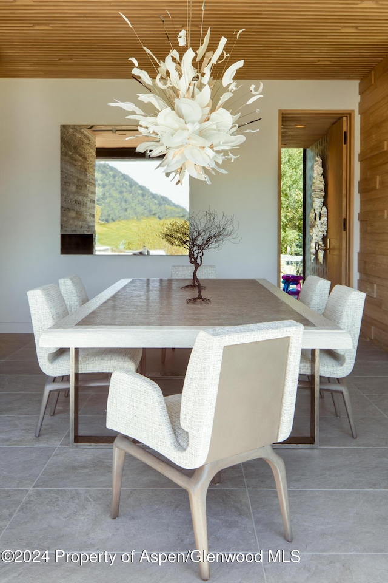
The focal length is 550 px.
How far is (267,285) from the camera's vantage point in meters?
4.13

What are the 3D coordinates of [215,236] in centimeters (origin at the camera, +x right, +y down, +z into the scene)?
(14, -36, 362)

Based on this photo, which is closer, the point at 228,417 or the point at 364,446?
the point at 228,417

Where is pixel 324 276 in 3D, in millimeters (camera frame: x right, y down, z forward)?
(1754, -199, 7332)

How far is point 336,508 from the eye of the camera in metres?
2.13

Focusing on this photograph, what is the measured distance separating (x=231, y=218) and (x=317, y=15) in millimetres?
2333

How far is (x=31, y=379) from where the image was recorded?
159 inches

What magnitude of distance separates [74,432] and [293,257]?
30.6 feet

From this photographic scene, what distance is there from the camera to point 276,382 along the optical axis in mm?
1764

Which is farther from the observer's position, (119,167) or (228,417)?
(119,167)

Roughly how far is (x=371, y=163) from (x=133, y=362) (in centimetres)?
378

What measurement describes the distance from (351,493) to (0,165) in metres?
5.19

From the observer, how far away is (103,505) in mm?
2146

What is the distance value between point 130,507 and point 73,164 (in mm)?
4642

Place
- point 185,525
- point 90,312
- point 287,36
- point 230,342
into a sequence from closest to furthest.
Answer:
point 230,342 → point 185,525 → point 90,312 → point 287,36

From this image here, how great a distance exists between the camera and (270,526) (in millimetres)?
1999

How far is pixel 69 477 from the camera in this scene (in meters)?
2.39

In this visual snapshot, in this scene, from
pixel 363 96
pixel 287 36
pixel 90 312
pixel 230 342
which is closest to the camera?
pixel 230 342

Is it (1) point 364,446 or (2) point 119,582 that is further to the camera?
(1) point 364,446

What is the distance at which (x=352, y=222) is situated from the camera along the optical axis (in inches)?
235

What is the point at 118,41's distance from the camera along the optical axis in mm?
4742

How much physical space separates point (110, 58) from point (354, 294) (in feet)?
12.2

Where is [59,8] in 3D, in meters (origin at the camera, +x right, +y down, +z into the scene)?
(-1.01, -2.12, 4.11)
